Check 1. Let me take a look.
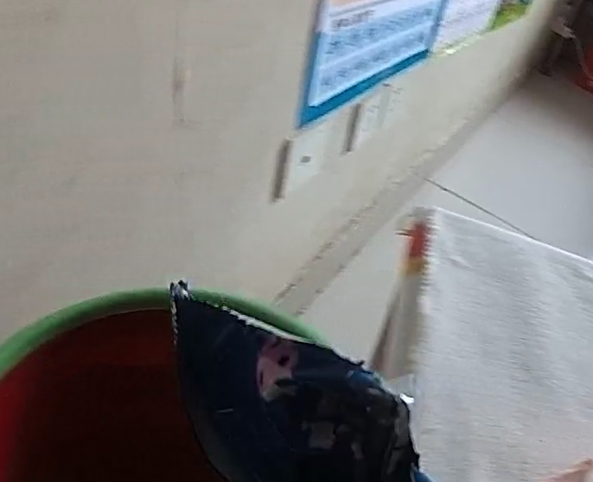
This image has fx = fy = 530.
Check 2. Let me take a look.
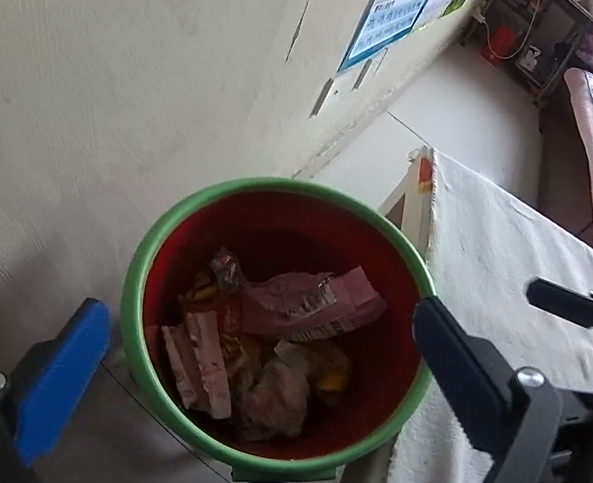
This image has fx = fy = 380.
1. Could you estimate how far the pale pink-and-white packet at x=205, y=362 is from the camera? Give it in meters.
0.339
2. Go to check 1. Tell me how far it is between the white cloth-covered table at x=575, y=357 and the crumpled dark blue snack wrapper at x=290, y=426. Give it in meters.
0.328
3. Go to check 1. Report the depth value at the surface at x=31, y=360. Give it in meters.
0.277
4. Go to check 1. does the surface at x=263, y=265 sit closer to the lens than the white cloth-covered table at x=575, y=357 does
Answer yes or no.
no
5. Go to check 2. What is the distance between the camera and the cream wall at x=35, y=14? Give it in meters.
0.129
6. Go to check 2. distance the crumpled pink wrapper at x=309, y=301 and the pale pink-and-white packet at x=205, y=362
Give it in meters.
0.115
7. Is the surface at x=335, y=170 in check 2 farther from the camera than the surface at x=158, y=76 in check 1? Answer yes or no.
yes
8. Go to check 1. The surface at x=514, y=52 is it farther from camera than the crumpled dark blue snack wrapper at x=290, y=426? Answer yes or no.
yes
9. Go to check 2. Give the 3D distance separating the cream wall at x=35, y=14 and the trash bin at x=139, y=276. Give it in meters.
0.179
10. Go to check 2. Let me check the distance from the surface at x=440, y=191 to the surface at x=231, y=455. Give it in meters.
0.368
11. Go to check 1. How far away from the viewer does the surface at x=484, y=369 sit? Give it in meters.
0.330
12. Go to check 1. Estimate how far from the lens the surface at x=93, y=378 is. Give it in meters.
0.320
